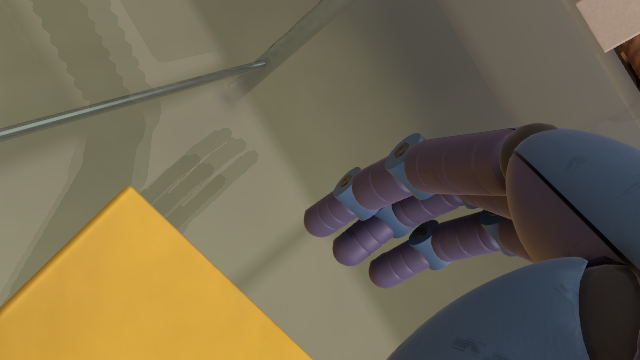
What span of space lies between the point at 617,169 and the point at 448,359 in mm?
44

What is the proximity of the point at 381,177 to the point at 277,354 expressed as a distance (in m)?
0.094

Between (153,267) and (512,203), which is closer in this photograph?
(512,203)

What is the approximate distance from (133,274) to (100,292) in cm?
1.4

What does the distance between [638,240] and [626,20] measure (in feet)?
2.969

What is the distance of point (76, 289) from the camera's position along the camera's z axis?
0.194 metres

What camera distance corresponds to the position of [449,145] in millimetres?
159

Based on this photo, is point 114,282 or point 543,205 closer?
point 543,205

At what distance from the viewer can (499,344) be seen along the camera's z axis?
82 mm

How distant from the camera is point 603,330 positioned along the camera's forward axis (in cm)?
7.8

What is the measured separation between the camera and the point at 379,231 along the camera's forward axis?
0.221 m

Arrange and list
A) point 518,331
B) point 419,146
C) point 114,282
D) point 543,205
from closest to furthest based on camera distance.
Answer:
point 518,331 → point 543,205 → point 419,146 → point 114,282

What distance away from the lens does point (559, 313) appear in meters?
0.080

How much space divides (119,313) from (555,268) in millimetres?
159

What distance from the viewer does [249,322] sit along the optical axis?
235 mm

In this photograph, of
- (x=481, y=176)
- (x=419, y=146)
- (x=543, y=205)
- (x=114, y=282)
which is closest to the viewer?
(x=543, y=205)

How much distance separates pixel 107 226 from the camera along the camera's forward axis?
21.1cm

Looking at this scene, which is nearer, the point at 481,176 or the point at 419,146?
the point at 481,176

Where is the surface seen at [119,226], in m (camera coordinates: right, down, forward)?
(-0.074, 0.017, 0.214)

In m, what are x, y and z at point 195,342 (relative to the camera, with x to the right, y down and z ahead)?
(-0.047, 0.061, 0.215)

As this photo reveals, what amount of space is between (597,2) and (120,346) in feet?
2.913

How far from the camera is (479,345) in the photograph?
84 millimetres

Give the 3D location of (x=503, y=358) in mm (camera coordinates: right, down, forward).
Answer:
(26, 25, 81)
